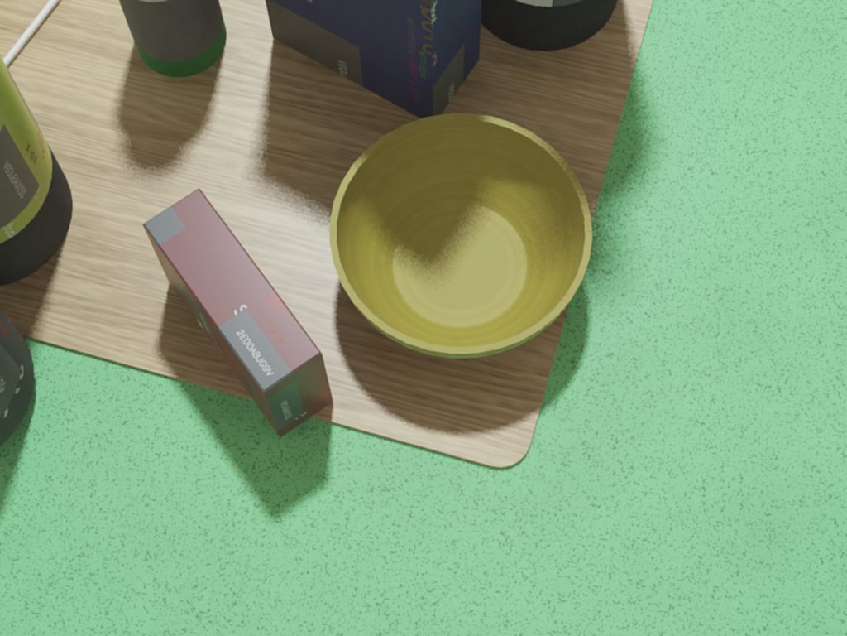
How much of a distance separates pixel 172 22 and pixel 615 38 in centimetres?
21.4

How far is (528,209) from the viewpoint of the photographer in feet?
2.270

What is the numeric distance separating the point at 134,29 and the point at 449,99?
15.2 cm

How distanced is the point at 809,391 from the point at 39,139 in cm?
35.7

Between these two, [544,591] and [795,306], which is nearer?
[544,591]

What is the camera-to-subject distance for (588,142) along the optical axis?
717 millimetres

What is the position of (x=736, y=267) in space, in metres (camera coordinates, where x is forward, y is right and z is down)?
(0.695, 0.144, -0.023)

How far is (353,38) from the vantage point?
68.9cm

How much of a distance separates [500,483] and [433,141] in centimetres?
15.7

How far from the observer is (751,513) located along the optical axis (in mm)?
654

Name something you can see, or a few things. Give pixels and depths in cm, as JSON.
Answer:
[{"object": "bowl", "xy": [461, 235], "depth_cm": 69.6}]

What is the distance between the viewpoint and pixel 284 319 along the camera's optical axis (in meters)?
0.616

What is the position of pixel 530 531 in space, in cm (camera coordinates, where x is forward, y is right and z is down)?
(65.3, 4.6, 9.2)

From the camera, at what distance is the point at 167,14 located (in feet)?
2.231

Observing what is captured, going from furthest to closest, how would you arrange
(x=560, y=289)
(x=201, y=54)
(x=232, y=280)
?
(x=201, y=54) > (x=560, y=289) > (x=232, y=280)

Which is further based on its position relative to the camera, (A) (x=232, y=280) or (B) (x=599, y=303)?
(B) (x=599, y=303)

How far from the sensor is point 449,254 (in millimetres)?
693

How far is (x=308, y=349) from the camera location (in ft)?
2.006
